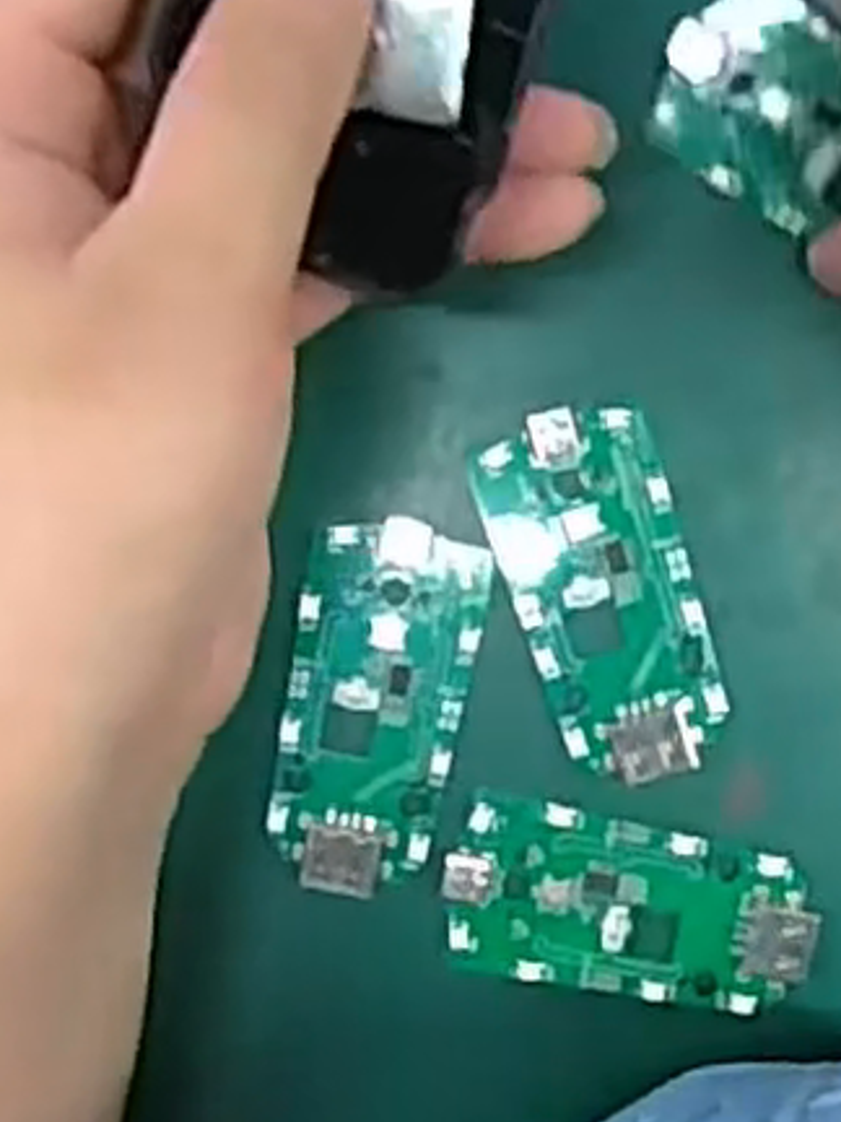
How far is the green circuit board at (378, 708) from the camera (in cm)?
30.5
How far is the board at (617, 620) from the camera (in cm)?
30.2
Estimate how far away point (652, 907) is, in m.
0.305
